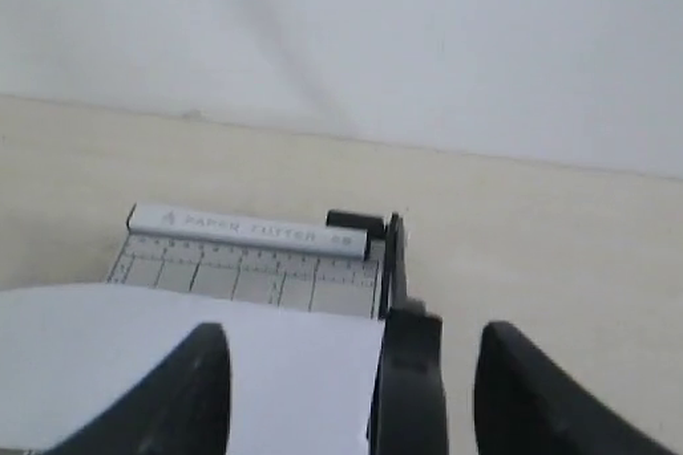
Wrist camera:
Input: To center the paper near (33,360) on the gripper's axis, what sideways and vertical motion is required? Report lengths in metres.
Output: It's 0.188 metres to the left and 0.155 metres down.
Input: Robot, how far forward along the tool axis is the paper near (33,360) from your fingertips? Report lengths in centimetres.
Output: That'd be 23.1 centimetres.
